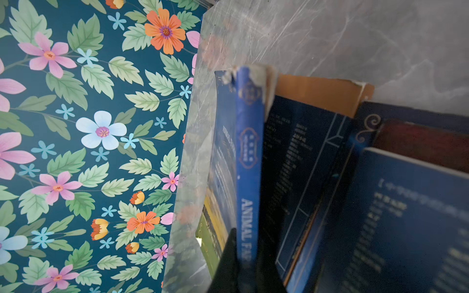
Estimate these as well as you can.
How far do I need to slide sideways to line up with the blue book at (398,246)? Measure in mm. 75 mm right
